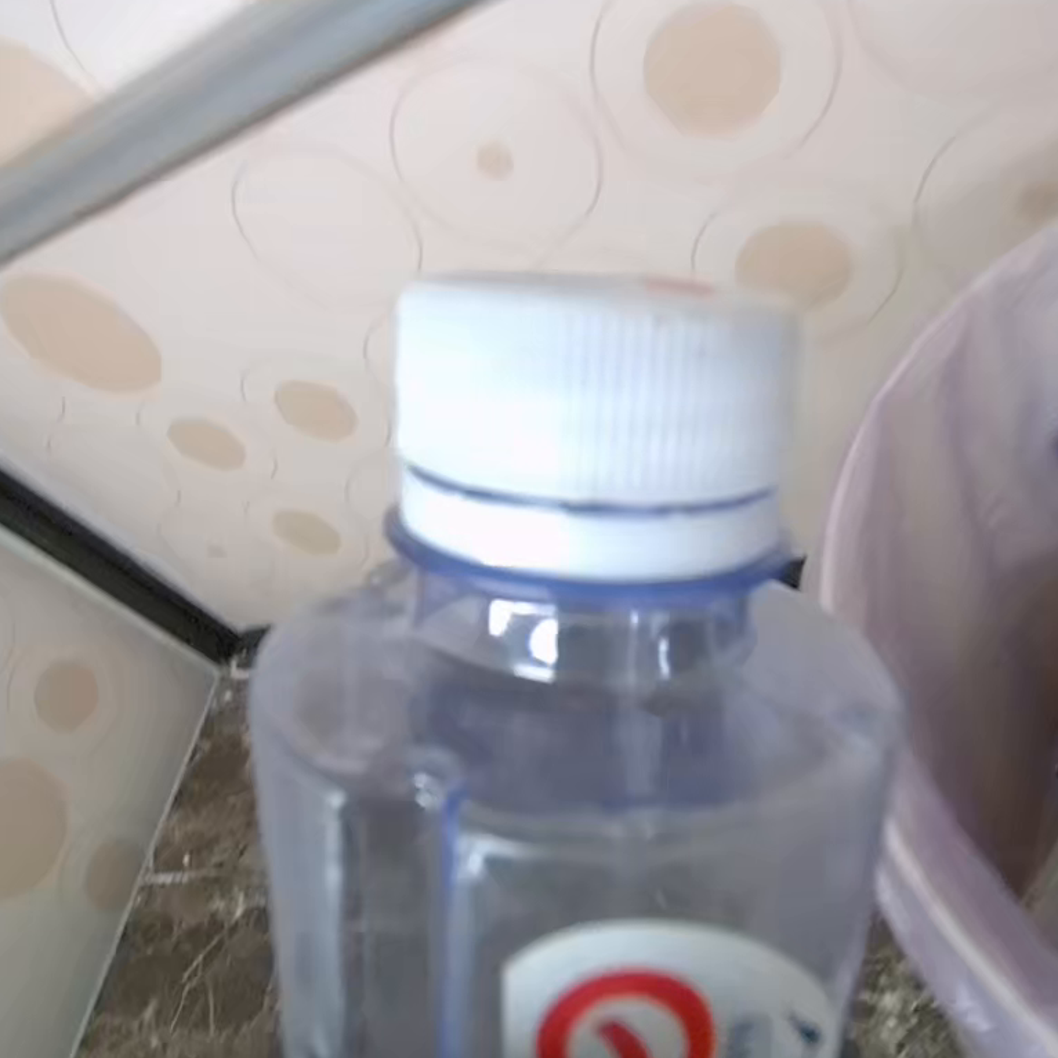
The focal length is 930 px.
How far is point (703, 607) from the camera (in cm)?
6.6
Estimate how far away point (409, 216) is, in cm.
48.8
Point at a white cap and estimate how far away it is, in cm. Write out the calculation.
Pixel: (590, 399)
Edges: (396, 421), (790, 436)
Span in pixels = sqrt((790 - 396)^2 + (436 - 421)^2) = 394 px
Physical span ≈ 2.8 cm
Distance = focal length * physical span / span in pixels = 930 * 2.8 / 394 = 6.6 cm
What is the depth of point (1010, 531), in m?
0.340
